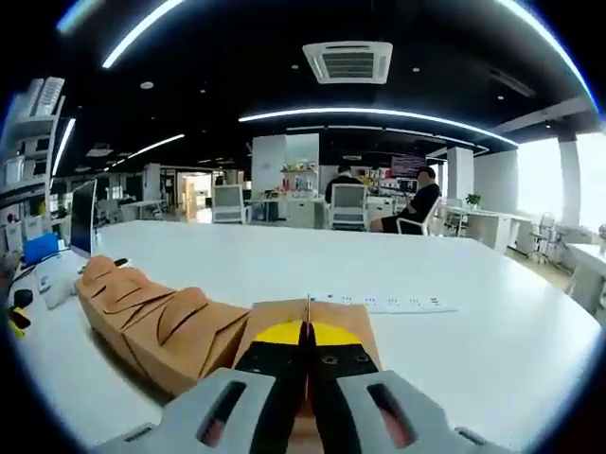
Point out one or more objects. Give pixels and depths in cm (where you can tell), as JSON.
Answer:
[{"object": "white power strip", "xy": [383, 304], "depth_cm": 31.4}, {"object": "table", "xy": [473, 322]}, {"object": "laptop", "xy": [83, 216]}]

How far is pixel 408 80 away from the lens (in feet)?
6.511

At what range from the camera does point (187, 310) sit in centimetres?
13.6

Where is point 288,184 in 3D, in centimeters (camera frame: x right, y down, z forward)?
(-34.5, -85.1, 384.8)

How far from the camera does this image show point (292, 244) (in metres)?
0.680

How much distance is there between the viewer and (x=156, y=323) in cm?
12.2

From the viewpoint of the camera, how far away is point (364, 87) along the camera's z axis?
242.4 centimetres

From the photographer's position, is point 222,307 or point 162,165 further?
point 162,165

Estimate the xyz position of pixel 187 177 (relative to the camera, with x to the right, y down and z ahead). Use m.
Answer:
(-3.136, -1.347, 4.490)

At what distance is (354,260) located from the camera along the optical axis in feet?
1.753

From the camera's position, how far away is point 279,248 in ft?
2.102

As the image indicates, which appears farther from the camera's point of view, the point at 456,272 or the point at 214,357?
the point at 456,272

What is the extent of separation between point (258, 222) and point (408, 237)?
3735 millimetres

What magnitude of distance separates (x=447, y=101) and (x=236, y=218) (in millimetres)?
3855

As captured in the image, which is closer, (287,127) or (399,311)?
(399,311)

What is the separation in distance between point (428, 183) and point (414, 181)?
859mm

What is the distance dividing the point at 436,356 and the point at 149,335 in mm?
311

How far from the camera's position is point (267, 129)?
463.2cm
